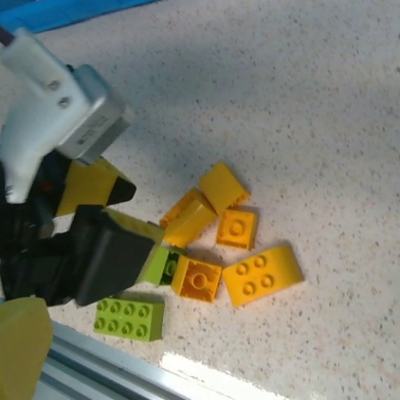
### wrist cam says up or down from the gripper's centerline for the six-stud green brick near (x=129, y=317)?
Go down.

### How far forward is the six-stud green brick near (x=129, y=317), measured from the fingertips along where the gripper points?
17.3 cm forward.

### L/R offset to the six-stud green brick near (x=129, y=317) from the tips?
About 8.9 cm to the left, I think.

